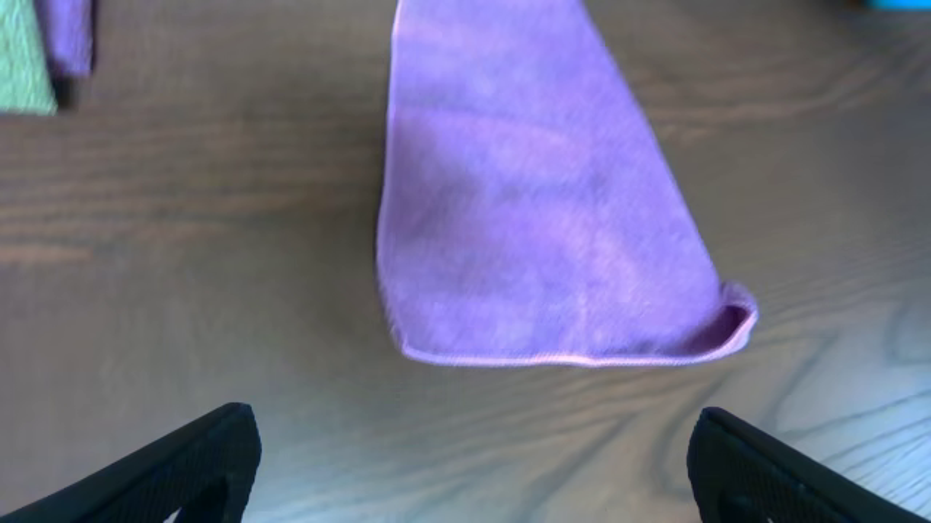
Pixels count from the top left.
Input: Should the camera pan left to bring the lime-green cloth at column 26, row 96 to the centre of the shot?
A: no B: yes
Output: B
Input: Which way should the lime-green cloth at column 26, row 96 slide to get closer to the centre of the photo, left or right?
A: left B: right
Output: B
